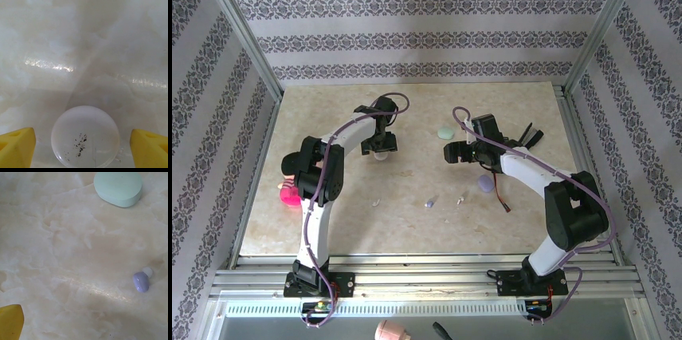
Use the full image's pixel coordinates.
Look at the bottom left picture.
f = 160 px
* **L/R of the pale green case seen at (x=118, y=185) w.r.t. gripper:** right
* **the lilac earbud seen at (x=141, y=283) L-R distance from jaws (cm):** right by 5
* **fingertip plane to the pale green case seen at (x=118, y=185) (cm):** 13
